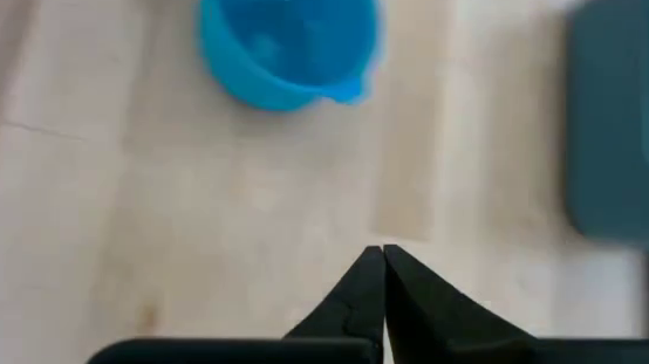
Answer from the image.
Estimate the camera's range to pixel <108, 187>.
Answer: 7.1 inches
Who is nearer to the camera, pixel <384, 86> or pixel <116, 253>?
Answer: pixel <116, 253>
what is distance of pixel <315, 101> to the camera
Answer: 9.1 inches
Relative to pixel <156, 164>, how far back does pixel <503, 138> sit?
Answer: 4.3 inches
